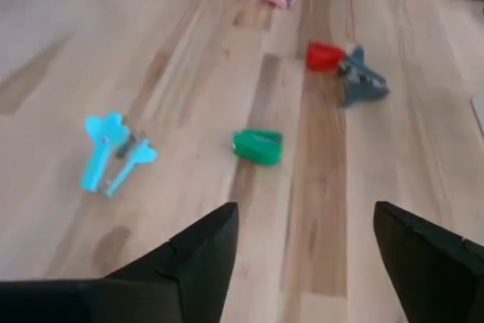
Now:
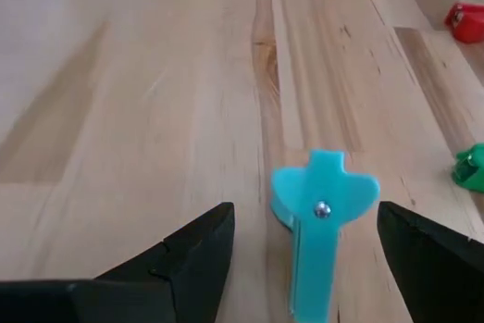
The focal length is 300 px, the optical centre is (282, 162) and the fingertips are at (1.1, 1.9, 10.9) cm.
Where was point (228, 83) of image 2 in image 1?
[126, 78]
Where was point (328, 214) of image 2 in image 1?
[107, 142]
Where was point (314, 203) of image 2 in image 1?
[103, 136]
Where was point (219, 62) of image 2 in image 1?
[128, 65]
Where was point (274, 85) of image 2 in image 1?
[154, 83]
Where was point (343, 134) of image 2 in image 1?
[180, 116]
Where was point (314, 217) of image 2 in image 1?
[101, 142]
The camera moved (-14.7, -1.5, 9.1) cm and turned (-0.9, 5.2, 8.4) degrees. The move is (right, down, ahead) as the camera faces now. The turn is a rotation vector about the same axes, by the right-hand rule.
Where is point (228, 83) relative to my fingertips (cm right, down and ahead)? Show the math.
Match in image 1: (126, 78)
Lens distortion: small
Corrected for the turn = (126, 78) rotated by (0.9, -5.2, -8.4) degrees = (77, 95)
Disparity in x = 77 − 228 = -151 px
Pixels from centre = 77 − 282 = -205 px
Depth = (focal length × move right − pixels from centre × move ahead) / disparity = (300 × (-14.7) − (-205) × 9.1) / (-151) = (-4410 − (-1865.5)) / (-151) = -2544.5 / (-151) = 16.9 cm
Right of the camera = (x − centre x) × depth / focal length = (228 − 282) × 16.9 / 300 = -3.0 cm
Down from the camera = (y − centre y) × depth / focal length = (83 − 162) × 16.9 / 300 = -4.5 cm
From the fingertips = (right, down, depth) − fingertips = (-3.0, -4.5, 16.9) − (1.1, 1.9, 10.9) = (-4.1, -6.4, 6.0) cm
Would closing now pinch that exact spot? no
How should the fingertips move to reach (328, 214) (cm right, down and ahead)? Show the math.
Match in image 1: (107, 142)
Lens distortion: small
Corrected for the turn = (107, 142) rotated by (0.9, -5.2, -8.4) degrees = (67, 165)
Disparity in x = 67 − 328 = -261 px
Pixels from centre = 67 − 282 = -215 px
Depth = (focal length × move right − pixels from centre × move ahead) / disparity = (300 × (-14.7) − (-215) × 9.1) / (-261) = (-4410 − (-1956.5)) / (-261) = -2453.5 / (-261) = 9.4 cm
Right of the camera = (x − centre x) × depth / focal length = (328 − 282) × 9.4 / 300 = 1.4 cm
Down from the camera = (y − centre y) × depth / focal length = (214 − 162) × 9.4 / 300 = 1.6 cm
From the fingertips = (right, down, depth) − fingertips = (1.4, 1.6, 9.4) − (1.1, 1.9, 10.9) = (0.3, -0.3, -1.5) cm
Would closing now pinch that exact spot? yes
